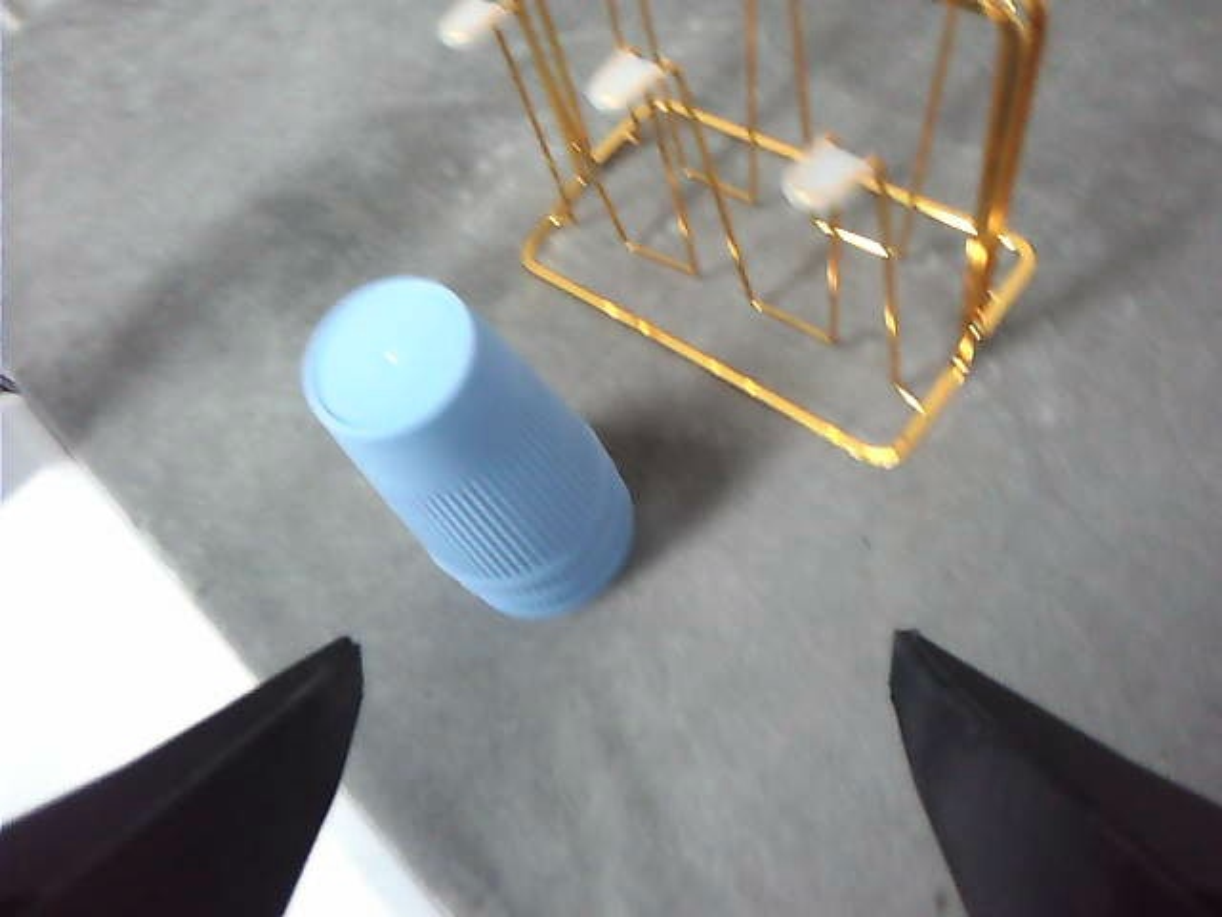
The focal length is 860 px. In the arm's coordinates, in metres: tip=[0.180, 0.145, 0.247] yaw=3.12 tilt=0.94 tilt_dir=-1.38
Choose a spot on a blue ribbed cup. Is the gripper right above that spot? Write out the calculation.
Blue ribbed cup: at (503, 482)
Going straight down, the gripper lands at: (793, 852)
Error right in the picture ≈ -0.077 m
Error up in the picture ≈ 0.104 m
Picture right, in the arm's axes = (cos(yaw), sin(yaw)) = (cos(3.12), sin(3.12)) = (-1.000, 0.022)
Picture up, in the arm's axes = (-sin(yaw), cos(yaw)) = (-0.022, -1.000)
Move = error right × picture right + error up × picture up = -0.077 × (-1.000, 0.022) + 0.104 × (-0.022, -1.000) = (0.075, -0.106) m
Target = tip + move = (0.180, 0.145) + (0.075, -0.106) = (0.255, 0.039) m
Distance to move = √(0.075² + (-0.106)²) = 0.130 m
Lined up (within 0.02 m)? 0.130 ≥ 0.02, so no
